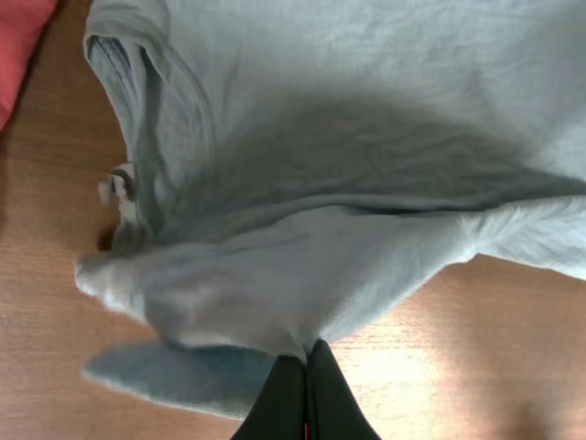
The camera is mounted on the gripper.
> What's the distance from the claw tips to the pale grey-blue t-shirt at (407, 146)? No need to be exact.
29 centimeters
